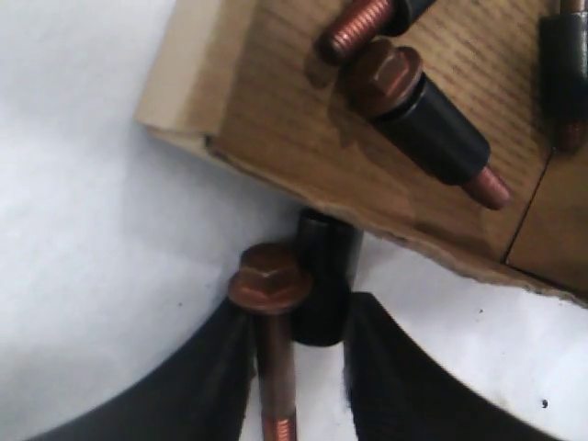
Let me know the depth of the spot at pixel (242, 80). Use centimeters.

10.4 centimeters

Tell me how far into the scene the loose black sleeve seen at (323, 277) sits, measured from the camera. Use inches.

4.3 inches

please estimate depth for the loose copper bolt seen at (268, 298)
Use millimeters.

101 millimeters

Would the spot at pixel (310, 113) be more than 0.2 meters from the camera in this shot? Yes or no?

no

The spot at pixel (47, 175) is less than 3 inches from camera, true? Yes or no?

no

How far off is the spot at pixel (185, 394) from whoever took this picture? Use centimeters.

7.0 centimeters

